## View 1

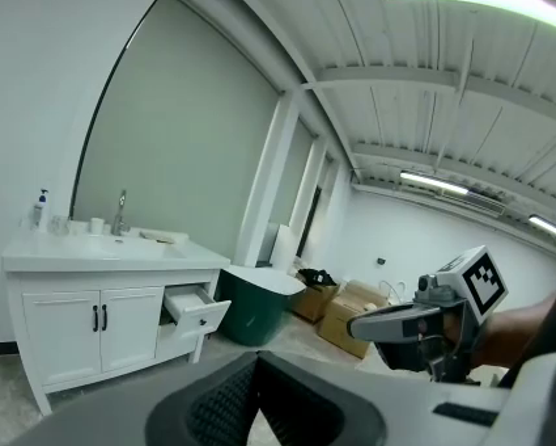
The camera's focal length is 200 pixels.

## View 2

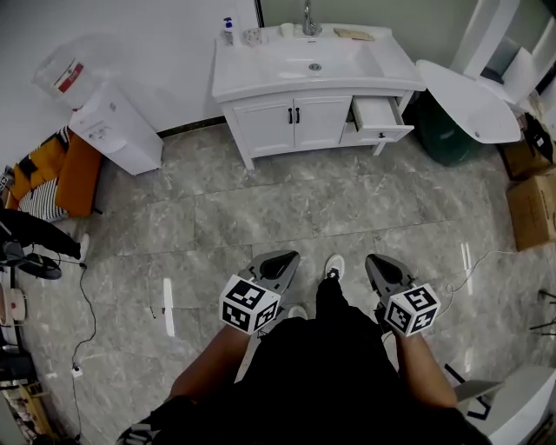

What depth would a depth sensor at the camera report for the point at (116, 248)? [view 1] About 2.8ft
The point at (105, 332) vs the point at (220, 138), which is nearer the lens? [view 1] The point at (105, 332)
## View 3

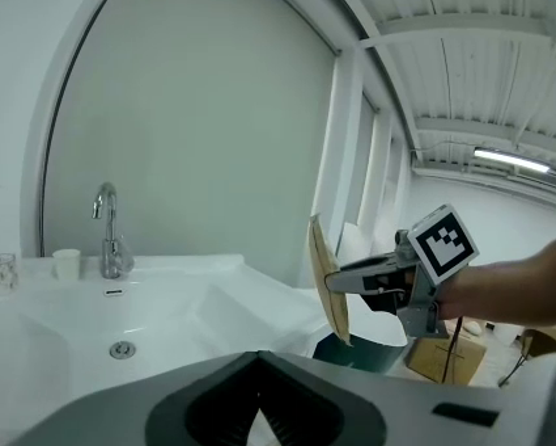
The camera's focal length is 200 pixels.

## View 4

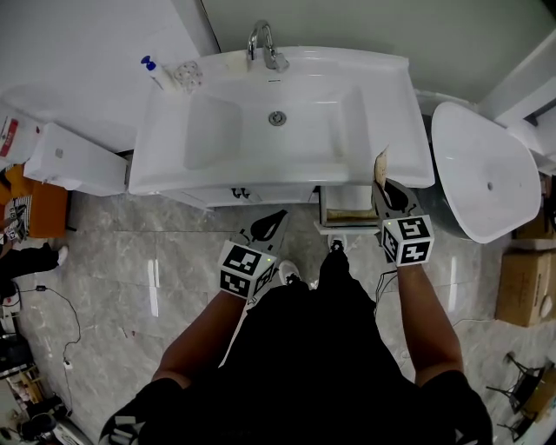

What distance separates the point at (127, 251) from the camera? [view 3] About 1.4ft
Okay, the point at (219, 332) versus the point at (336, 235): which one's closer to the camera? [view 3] The point at (219, 332)
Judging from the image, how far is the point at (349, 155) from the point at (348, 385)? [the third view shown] About 5.6ft
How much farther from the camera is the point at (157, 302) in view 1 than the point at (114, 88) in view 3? 0.9ft
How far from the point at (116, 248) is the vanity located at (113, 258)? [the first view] About 1.3ft
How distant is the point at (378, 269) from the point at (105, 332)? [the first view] About 16.4ft
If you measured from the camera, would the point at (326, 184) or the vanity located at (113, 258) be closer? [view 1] The vanity located at (113, 258)
